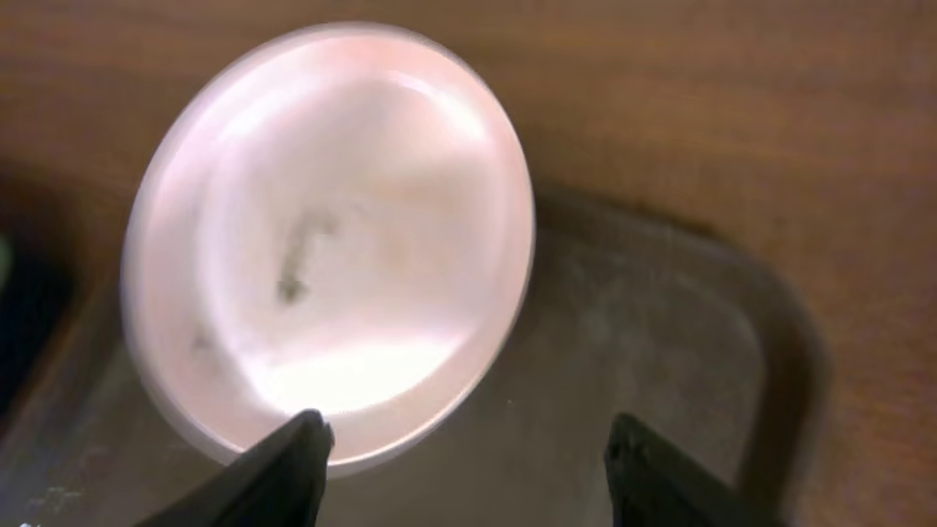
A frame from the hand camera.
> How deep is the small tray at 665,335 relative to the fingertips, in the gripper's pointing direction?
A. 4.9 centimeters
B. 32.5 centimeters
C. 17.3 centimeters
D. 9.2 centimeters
D.
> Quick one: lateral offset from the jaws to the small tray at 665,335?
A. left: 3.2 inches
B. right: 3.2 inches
B.
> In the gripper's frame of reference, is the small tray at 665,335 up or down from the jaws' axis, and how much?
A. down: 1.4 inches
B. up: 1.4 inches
A.
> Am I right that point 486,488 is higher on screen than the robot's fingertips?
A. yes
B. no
B.
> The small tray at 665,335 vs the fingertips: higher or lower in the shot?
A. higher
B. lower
A.
